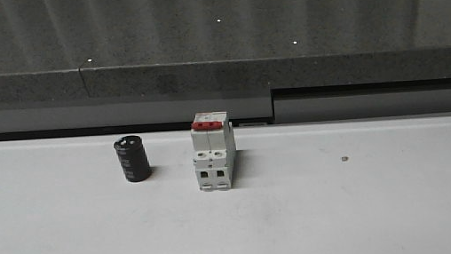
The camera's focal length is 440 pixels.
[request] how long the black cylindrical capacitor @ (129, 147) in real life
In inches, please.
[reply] 2.0 in
